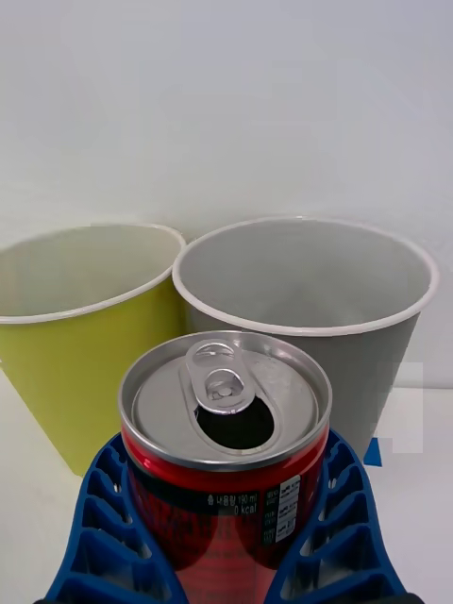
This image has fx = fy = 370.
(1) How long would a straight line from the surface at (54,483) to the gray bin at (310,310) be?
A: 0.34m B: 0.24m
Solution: A
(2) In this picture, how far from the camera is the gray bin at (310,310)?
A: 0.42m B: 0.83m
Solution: A
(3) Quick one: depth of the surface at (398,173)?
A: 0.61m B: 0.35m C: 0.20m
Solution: B
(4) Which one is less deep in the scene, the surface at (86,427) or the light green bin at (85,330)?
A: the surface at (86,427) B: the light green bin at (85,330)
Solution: B
